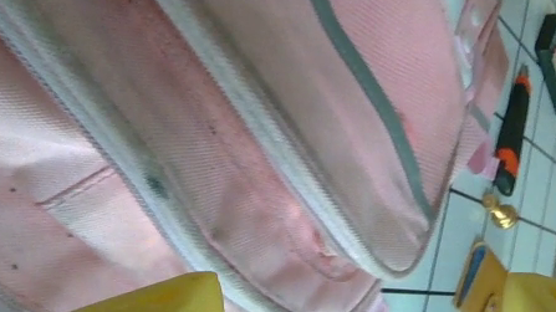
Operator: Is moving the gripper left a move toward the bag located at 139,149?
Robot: yes
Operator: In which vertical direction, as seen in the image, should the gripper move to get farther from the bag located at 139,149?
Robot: down
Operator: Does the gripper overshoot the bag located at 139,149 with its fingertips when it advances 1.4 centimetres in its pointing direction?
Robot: no
